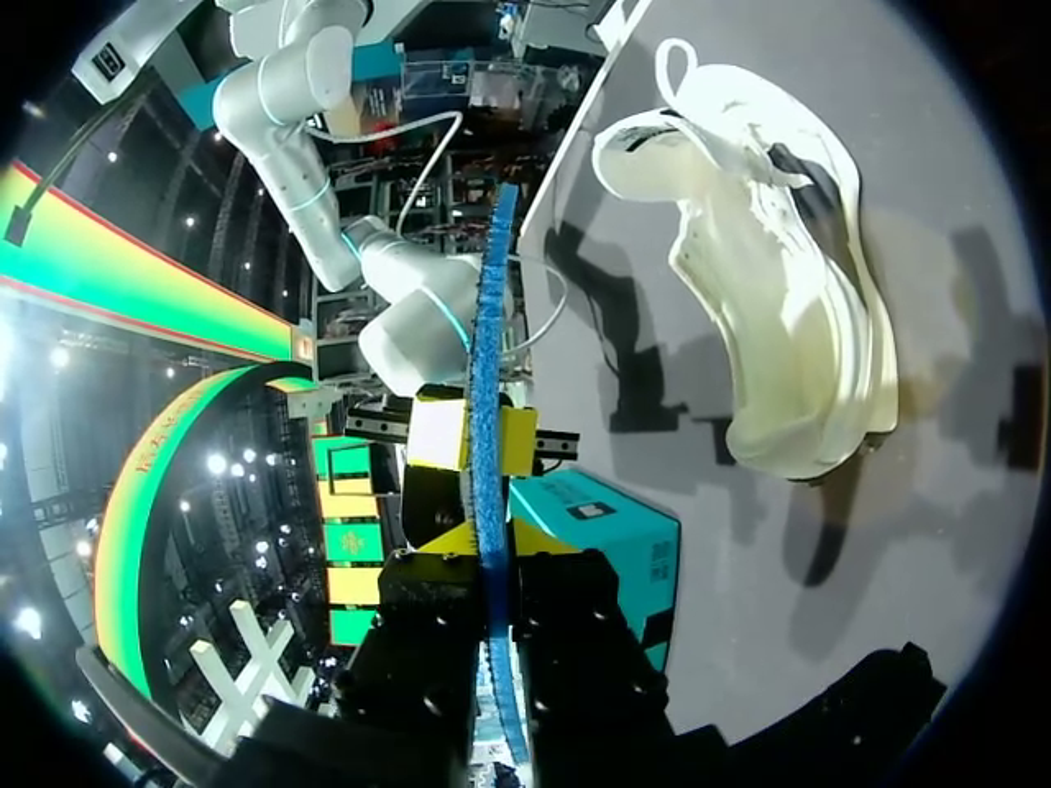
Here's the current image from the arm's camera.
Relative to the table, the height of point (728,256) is 0.078 m.
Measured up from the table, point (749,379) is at 0.086 m.
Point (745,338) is 0.081 m above the table.
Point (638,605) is 0.054 m above the table.
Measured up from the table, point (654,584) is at 0.032 m.
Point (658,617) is 0.022 m above the table.
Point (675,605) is 0.000 m above the table.
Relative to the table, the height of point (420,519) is 0.263 m.
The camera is 0.238 m above the table.
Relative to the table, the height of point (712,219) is 0.087 m.
